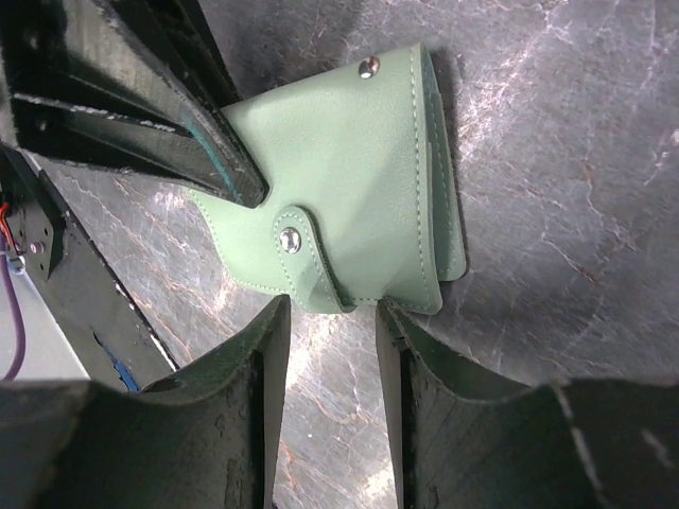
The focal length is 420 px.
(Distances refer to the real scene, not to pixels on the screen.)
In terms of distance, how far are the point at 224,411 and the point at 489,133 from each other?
0.10 m

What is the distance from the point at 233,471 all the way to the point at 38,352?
44.2 cm

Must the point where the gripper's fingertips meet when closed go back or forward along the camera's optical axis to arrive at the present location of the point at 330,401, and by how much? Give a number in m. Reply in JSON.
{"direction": "forward", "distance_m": 0.035}

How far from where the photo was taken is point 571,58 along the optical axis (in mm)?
104

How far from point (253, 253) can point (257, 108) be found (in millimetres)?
60

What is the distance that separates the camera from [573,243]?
0.371 feet

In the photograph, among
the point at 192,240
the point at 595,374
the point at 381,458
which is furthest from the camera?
the point at 192,240

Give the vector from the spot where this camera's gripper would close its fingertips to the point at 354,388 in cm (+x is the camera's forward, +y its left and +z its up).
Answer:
(2.4, -0.9, -3.8)

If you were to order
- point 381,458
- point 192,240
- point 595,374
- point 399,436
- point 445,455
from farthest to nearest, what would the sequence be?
1. point 192,240
2. point 381,458
3. point 595,374
4. point 399,436
5. point 445,455

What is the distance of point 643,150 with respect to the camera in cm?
9.9

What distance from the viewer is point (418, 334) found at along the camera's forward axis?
0.11 m

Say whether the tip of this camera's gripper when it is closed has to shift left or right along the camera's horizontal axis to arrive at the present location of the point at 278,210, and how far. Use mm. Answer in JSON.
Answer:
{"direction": "left", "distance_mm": 20}

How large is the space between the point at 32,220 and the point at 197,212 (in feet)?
0.68

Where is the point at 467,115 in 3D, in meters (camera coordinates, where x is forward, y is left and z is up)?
(0.122, -0.038, 0.042)

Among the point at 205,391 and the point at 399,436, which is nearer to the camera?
the point at 205,391

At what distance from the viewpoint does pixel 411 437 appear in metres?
0.08

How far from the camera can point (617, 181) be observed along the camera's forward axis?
104 mm

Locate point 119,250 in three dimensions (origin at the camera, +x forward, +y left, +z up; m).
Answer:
(0.272, 0.144, 0.003)

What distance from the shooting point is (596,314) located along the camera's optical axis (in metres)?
0.11

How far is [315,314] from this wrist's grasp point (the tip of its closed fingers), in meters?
0.03

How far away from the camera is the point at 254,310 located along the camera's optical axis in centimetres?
20.1

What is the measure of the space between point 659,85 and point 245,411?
11.5 centimetres

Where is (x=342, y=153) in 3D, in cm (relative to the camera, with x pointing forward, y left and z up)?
(13.3, -0.1, 3.3)

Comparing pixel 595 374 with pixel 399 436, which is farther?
pixel 595 374

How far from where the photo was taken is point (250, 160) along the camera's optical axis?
0.487 ft

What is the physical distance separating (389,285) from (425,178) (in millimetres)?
39

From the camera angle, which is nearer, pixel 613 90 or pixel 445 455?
pixel 445 455
